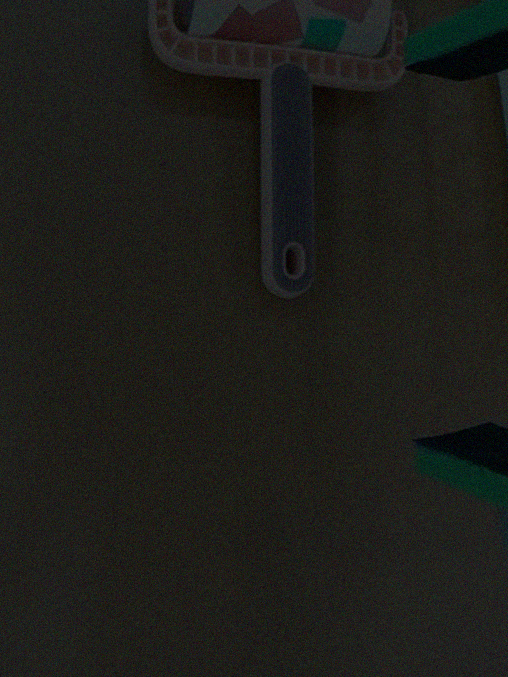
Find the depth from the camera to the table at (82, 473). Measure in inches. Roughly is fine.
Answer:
approximately 11 inches
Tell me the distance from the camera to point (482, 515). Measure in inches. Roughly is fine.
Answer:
approximately 13 inches
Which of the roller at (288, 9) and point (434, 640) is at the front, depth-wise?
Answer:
the roller at (288, 9)
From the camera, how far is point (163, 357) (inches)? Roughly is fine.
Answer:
approximately 11 inches
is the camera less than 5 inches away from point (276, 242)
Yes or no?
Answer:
no
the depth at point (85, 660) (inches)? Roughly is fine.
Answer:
approximately 11 inches
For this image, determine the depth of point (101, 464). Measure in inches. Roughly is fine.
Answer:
approximately 11 inches
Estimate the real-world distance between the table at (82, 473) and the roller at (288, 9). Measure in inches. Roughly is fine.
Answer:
approximately 9 inches
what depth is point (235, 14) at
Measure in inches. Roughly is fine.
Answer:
approximately 11 inches
